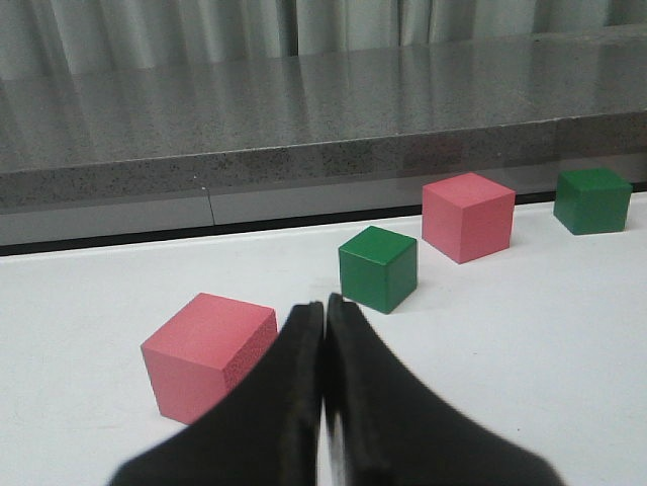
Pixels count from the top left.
lens-to-point at <531, 188> distance:
55.0 centimeters
lens-to-point at <591, 291> distance:
41.4 centimeters
camera range to the point at <30, 309>:
45.3 centimeters
depth to the point at <482, 266>:
45.7 centimeters
farther one between the point at <521, 181> and the point at <91, 45>:
The point at <91, 45>
point-to-point distance the point at <521, 181>–the point at <531, 188>:
1.6 centimeters
measured depth of the point at <171, 390>:
31.0 centimeters
